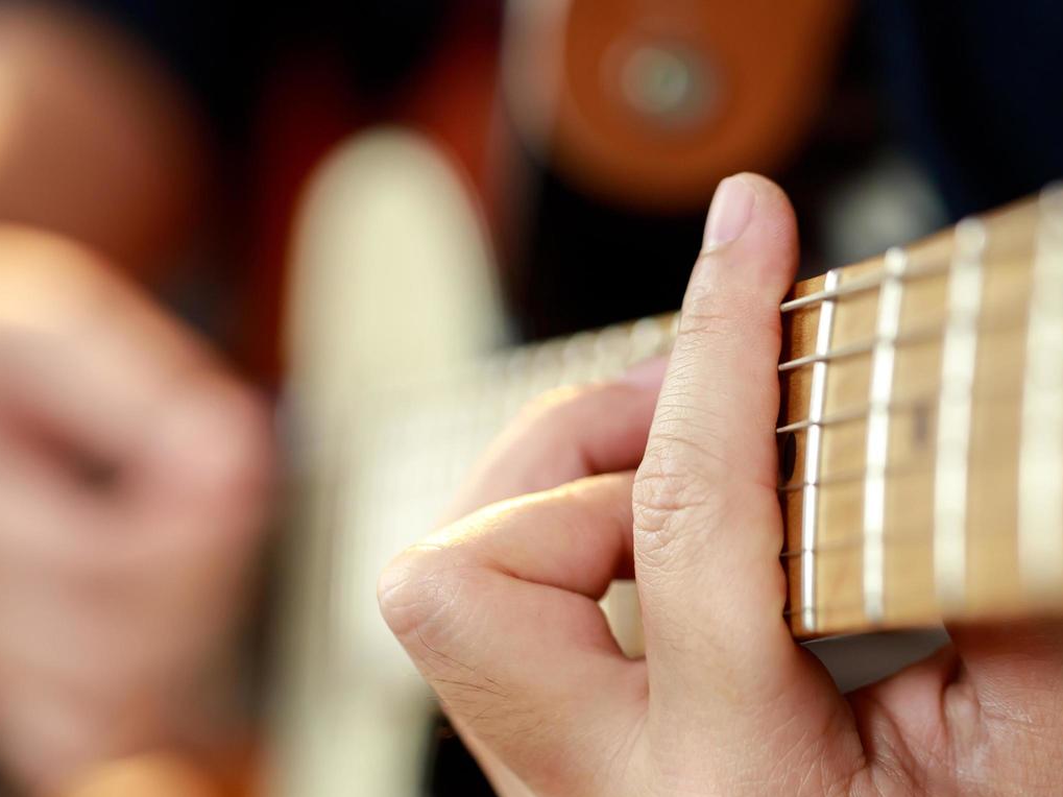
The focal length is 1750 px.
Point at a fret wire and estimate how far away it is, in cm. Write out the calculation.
Location: (1048, 388)
Edge pixels: (1036, 584), (1061, 186)
Span in the image = sqrt((1061 - 1036)^2 + (584 - 186)^2) = 399 px
Actual span: about 4.4 cm
Depth = focal length * actual span / span in the image = 1750 * 4.4 / 399 = 19.3 cm
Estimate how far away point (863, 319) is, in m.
0.21
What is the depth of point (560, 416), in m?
0.25
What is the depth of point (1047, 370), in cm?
19.2
